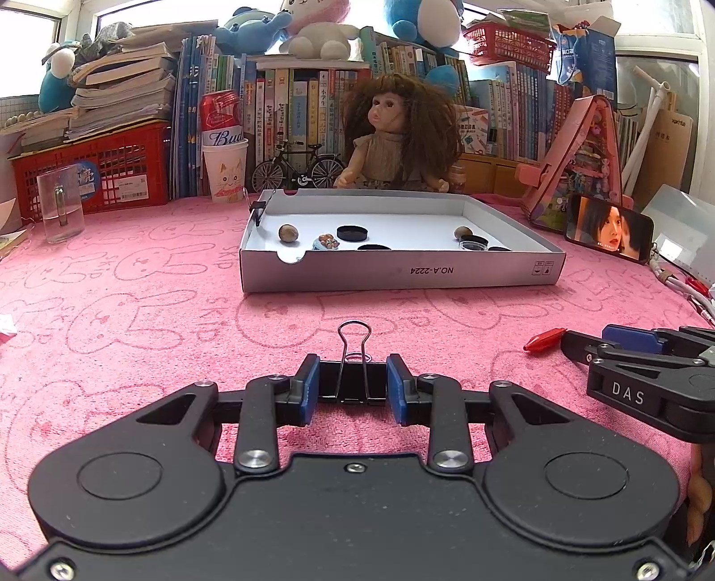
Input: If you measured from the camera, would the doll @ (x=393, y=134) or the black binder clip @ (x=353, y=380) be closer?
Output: black binder clip
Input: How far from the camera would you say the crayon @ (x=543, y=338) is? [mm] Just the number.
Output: 198
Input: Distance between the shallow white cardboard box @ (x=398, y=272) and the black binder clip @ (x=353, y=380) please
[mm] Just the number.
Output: 123
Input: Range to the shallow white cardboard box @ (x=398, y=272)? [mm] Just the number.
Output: 255
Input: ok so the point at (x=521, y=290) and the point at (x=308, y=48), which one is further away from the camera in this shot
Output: point at (x=308, y=48)
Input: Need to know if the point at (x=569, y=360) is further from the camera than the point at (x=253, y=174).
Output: nope
